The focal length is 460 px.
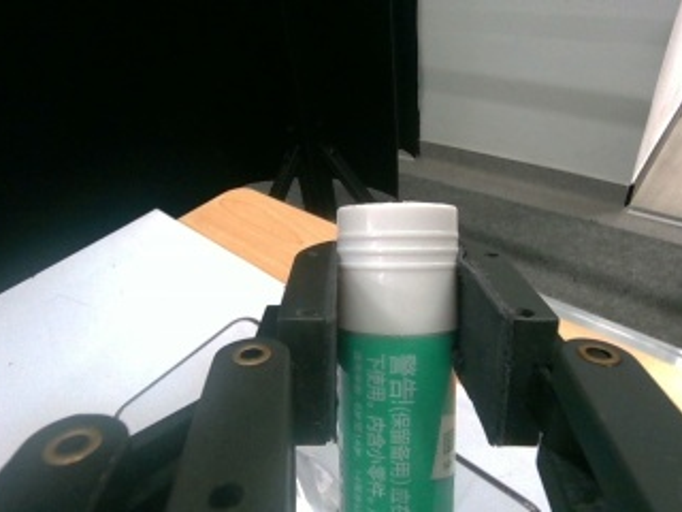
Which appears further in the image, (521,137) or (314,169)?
(521,137)

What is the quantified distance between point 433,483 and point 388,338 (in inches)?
1.17

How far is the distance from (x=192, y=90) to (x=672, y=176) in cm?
153.9

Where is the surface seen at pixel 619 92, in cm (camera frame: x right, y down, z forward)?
(79.4, -46.6, 128.9)

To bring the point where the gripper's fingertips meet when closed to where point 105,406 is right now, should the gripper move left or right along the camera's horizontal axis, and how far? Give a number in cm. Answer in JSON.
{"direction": "left", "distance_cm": 15.7}

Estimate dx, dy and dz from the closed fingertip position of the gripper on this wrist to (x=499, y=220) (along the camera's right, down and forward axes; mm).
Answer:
(502, -120, 1373)

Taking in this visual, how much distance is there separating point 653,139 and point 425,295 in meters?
1.773

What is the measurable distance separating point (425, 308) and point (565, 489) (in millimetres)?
37

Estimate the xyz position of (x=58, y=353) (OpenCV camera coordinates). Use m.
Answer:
(-0.199, 0.068, 0.331)

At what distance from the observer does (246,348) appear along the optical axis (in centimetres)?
7.2

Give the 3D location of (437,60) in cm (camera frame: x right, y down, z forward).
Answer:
(34.5, -69.4, 163.1)

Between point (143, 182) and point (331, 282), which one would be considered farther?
point (143, 182)

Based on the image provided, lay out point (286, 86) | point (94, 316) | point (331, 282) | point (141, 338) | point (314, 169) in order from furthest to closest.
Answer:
point (314, 169) > point (286, 86) > point (94, 316) > point (141, 338) > point (331, 282)

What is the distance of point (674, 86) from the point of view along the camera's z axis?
4.861 feet

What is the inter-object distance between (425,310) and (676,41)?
156.0 centimetres

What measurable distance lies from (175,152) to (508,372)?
109.7 cm

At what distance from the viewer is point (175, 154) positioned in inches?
41.89

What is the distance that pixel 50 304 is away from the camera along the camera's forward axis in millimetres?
377

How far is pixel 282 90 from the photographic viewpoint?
128.0 cm

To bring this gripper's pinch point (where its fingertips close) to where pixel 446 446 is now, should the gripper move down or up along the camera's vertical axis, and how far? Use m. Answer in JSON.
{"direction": "down", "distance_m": 0.031}

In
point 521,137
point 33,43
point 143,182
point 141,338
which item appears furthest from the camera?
point 521,137

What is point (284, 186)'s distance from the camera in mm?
1418

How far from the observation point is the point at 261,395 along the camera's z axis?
0.062 meters

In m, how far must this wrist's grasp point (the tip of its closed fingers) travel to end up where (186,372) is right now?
0.228

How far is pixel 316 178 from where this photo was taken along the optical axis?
57.46 inches

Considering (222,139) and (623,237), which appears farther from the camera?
(623,237)

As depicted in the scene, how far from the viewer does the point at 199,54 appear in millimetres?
1028
